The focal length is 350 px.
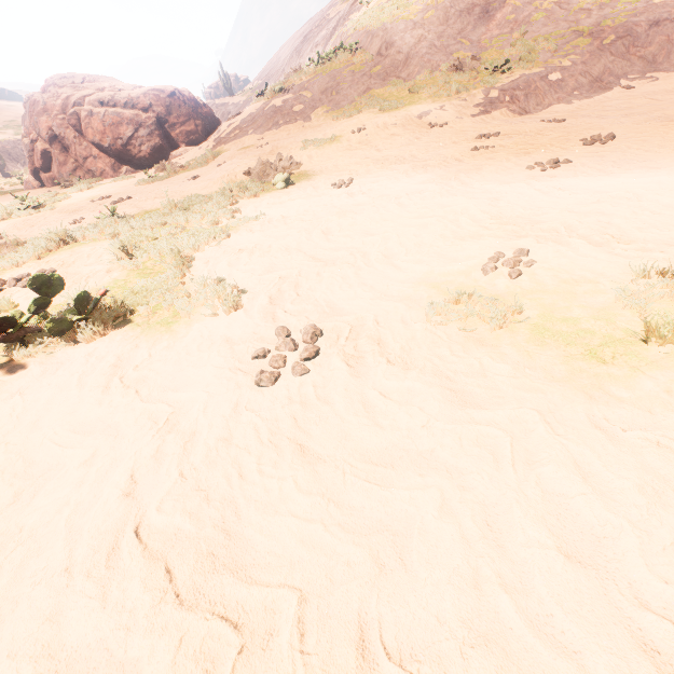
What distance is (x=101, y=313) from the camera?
11.5ft

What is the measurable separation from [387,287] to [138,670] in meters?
2.84

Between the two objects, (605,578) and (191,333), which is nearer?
(605,578)

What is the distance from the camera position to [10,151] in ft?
150

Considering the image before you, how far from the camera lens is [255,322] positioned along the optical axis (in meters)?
3.07

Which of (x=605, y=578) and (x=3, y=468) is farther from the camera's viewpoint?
(x=3, y=468)

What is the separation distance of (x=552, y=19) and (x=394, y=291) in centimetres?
1824

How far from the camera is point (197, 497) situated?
170 cm

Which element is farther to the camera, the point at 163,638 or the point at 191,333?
the point at 191,333

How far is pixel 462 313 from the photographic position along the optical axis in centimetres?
263

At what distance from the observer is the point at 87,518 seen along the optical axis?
1714mm

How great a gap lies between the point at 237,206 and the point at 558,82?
12307 millimetres

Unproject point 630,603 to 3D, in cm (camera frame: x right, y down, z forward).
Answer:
(92, 83, 109)

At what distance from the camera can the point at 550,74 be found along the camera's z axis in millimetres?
11932

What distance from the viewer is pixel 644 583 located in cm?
111

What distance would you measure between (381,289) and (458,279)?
704 mm

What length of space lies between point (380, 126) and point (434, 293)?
9.82 m

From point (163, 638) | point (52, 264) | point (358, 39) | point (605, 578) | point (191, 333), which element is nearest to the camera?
point (605, 578)

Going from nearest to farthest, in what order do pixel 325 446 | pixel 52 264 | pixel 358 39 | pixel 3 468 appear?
pixel 325 446 < pixel 3 468 < pixel 52 264 < pixel 358 39

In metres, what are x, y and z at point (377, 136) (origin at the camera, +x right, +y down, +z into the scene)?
(1.23, -5.99, 10.28)

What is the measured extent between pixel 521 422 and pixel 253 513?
4.59 feet

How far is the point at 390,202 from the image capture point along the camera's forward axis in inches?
224

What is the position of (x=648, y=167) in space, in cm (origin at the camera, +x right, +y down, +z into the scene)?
(465, -253, 514)
